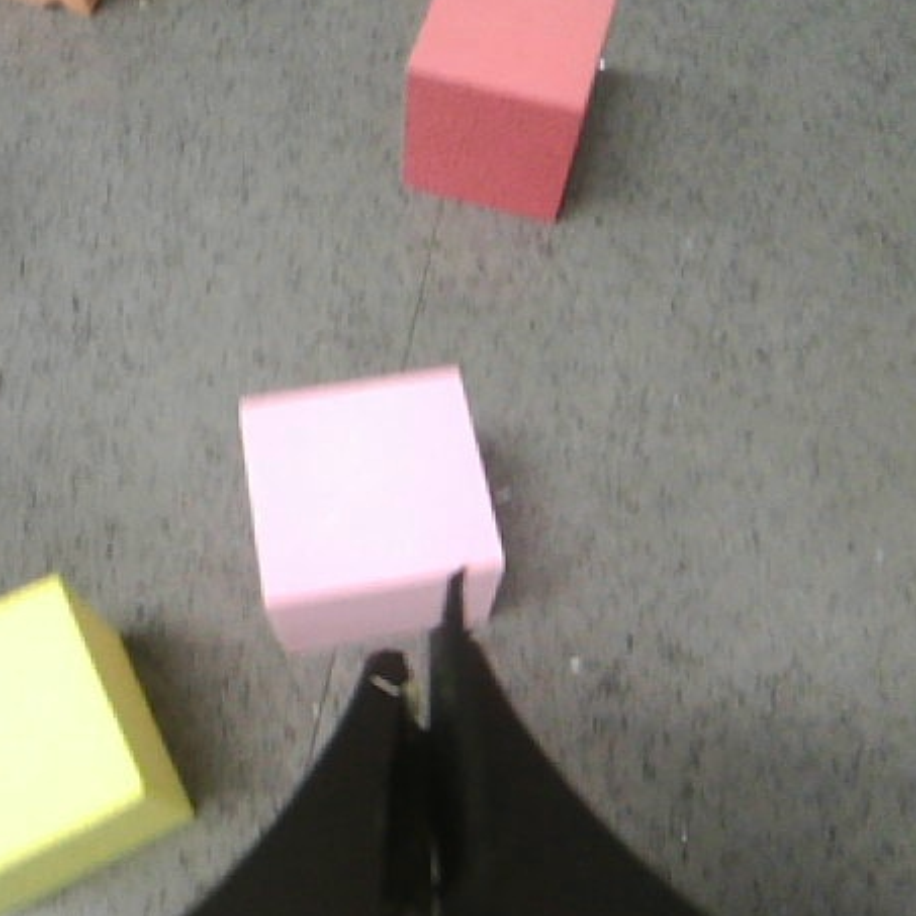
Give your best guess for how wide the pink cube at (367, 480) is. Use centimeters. 6.2 centimeters.
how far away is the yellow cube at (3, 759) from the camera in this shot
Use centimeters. 23.1 centimeters.
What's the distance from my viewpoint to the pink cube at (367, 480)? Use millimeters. 263 millimeters.
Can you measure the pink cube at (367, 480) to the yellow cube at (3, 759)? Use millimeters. 109 millimeters.
